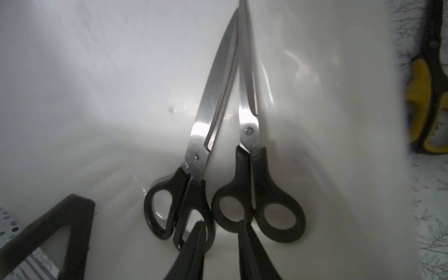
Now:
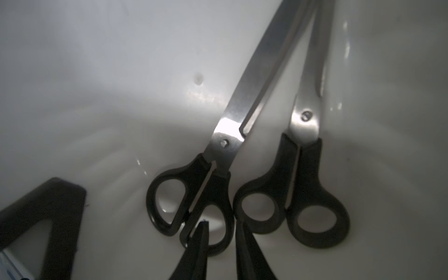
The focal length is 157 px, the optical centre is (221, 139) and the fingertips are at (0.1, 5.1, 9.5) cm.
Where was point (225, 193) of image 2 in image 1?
[203, 198]
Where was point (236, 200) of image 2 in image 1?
[213, 204]
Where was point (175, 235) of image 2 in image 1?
[169, 238]
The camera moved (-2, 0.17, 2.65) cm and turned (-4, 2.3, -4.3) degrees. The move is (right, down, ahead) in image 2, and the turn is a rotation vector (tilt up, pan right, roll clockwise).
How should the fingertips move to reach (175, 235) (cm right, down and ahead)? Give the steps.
Same point in image 1: (169, 238)
Lens distortion: small, but non-square pixels can throw off triangulation
Estimated depth ≈ 12.4 cm
Right of the camera ≈ -3.7 cm
Down from the camera ≈ 7.0 cm
From the fingertips = (right, down, depth) - fingertips = (-3.7, 7.0, 12.4) - (0.1, 5.1, 9.5) = (-3.8, 1.9, 2.9) cm
Would closing now pinch that exact spot? no
